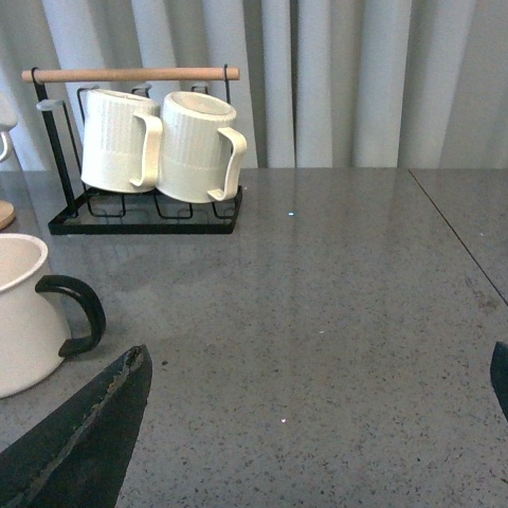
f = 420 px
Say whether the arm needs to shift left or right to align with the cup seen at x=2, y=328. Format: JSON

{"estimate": "left"}

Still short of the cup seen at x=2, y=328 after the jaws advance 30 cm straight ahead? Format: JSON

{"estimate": false}

